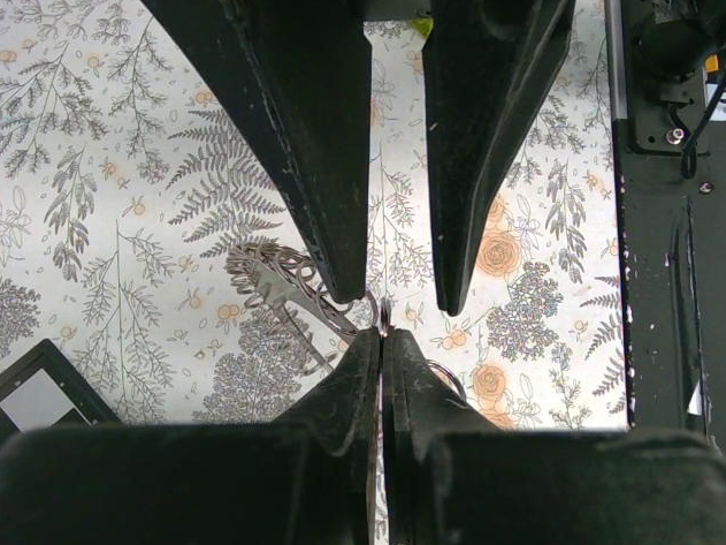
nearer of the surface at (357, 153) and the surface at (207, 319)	the surface at (357, 153)
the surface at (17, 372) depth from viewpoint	0.36 meters
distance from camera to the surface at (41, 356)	0.36 meters
